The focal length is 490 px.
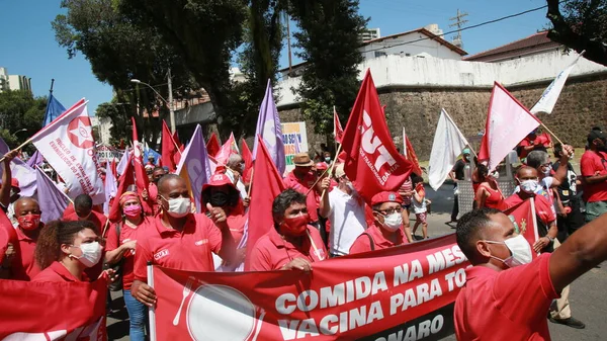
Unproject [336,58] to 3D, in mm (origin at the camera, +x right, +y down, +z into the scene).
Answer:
(1470, -5020, 21844)

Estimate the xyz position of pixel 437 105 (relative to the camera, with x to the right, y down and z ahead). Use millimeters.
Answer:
(7613, -3677, 27750)

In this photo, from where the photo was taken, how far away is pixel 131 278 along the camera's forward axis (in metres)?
4.21

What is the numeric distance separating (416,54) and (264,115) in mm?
31714

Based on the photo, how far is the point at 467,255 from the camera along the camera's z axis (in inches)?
85.1

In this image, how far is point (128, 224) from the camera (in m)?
4.84

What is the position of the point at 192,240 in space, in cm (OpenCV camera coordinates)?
(-78, 49, 346)

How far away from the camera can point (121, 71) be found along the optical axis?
3412cm

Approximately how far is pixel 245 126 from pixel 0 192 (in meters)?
20.0

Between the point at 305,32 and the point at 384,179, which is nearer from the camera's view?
the point at 384,179

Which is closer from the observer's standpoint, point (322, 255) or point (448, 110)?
point (322, 255)

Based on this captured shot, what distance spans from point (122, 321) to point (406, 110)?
2215cm

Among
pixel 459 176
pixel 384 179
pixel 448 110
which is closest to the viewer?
pixel 384 179

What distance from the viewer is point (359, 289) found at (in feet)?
11.1

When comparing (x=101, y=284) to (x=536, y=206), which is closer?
(x=101, y=284)

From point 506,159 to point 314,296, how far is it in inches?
271

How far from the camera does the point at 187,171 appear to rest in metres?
5.96

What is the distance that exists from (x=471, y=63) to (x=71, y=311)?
30.2 meters

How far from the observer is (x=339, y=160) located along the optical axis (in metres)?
6.68

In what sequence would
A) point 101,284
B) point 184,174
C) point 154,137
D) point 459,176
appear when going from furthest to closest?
point 154,137
point 459,176
point 184,174
point 101,284

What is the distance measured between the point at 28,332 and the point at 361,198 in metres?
3.17

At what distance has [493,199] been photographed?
5.62 meters

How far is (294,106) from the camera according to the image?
30266 mm
